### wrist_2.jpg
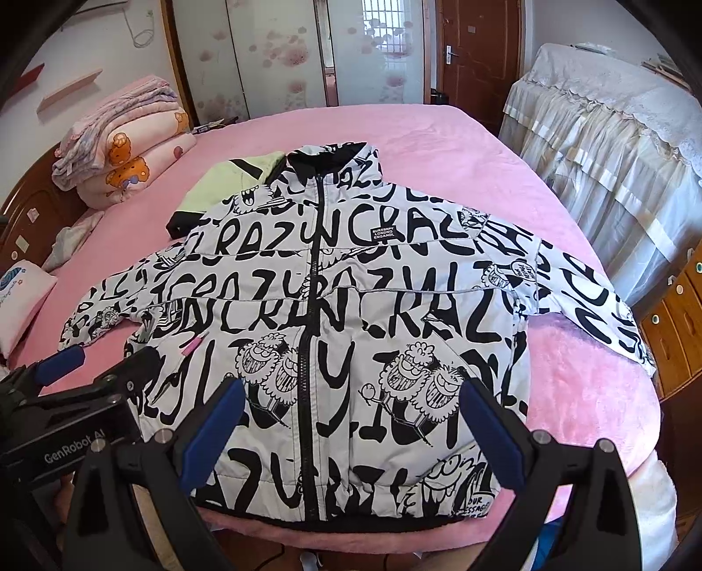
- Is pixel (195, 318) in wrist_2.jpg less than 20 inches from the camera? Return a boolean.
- true
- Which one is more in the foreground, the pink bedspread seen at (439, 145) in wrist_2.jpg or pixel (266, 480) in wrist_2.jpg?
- pixel (266, 480) in wrist_2.jpg
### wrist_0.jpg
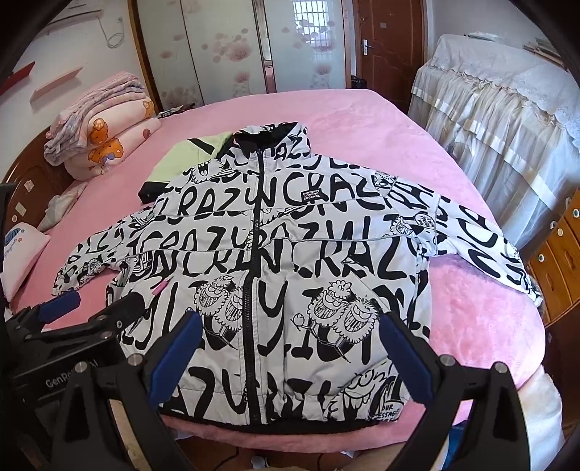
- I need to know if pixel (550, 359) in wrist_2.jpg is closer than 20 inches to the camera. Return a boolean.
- true
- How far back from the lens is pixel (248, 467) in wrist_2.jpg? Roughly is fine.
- 9 inches
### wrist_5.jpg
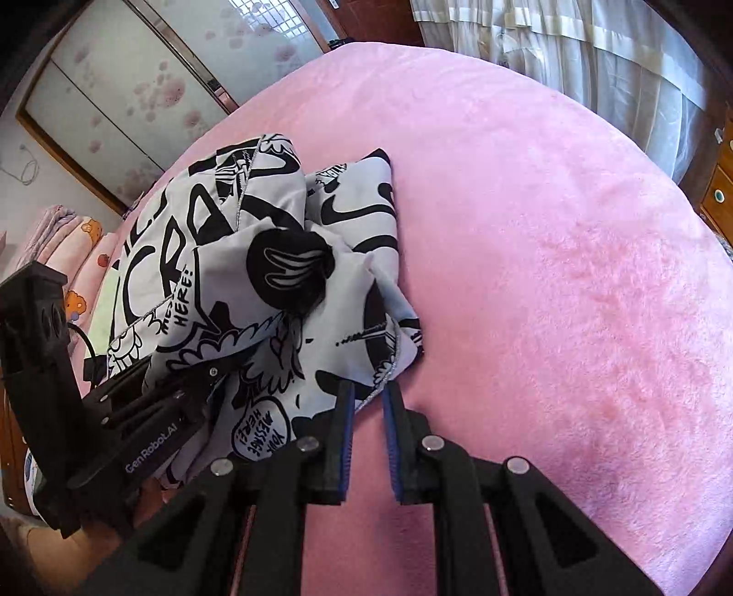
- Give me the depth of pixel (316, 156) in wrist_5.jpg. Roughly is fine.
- 12 inches
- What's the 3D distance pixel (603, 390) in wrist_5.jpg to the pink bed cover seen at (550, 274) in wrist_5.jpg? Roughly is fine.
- 3 inches
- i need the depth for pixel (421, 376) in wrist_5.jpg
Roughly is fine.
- 6 inches
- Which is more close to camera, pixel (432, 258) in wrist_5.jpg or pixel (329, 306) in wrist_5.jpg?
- pixel (329, 306) in wrist_5.jpg
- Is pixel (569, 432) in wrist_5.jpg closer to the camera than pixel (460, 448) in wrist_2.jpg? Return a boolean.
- true
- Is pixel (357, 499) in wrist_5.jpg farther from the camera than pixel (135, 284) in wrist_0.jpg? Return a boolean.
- false
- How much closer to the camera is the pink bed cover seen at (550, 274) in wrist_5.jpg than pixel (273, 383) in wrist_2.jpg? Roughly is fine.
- 5 inches
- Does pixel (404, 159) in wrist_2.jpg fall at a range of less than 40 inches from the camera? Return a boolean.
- true
